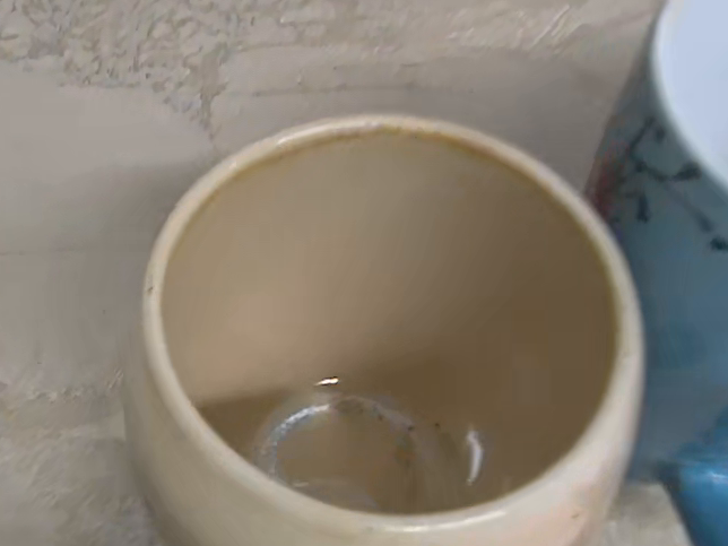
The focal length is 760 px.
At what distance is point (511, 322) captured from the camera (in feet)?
0.588

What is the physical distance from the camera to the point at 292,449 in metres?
0.218

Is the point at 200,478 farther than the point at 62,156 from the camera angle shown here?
No

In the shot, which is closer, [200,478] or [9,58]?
[200,478]

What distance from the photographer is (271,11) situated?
0.330 m

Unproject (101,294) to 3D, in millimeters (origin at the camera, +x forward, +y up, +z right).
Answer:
(244, -5, -88)

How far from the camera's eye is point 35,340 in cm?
23.2

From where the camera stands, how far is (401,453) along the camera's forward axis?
0.711 ft

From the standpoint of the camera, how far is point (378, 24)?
12.91 inches

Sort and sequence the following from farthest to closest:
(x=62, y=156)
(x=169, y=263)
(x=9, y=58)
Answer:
(x=9, y=58)
(x=62, y=156)
(x=169, y=263)

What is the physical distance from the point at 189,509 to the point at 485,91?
0.214 m

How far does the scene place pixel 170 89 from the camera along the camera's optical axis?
0.992ft

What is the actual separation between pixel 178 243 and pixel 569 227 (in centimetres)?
7.2

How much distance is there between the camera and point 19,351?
229 millimetres

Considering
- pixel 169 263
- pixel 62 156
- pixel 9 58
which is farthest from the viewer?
pixel 9 58

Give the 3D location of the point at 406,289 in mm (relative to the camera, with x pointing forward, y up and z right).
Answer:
(195, -4, 8)

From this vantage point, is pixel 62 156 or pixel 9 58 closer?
pixel 62 156

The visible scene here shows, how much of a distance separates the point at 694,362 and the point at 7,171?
0.228 metres

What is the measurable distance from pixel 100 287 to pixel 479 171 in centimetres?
13.4

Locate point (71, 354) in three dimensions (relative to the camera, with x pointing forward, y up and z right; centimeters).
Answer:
(23.0, -2.3, -9.3)

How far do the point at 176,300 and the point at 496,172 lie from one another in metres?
0.067

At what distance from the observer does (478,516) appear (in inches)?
4.86

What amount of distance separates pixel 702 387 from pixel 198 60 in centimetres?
21.8
